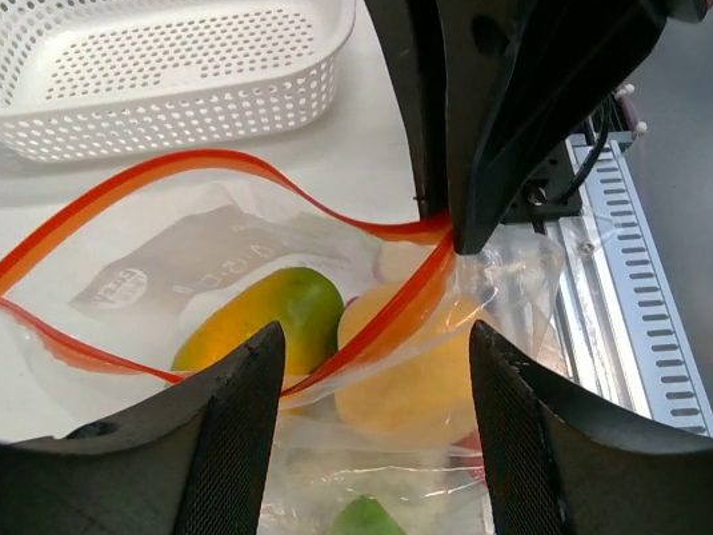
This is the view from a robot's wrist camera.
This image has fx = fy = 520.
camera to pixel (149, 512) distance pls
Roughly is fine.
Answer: 0.06 metres
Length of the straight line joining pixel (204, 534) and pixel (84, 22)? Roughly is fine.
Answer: 0.64 metres
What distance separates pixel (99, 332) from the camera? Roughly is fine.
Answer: 0.40 metres
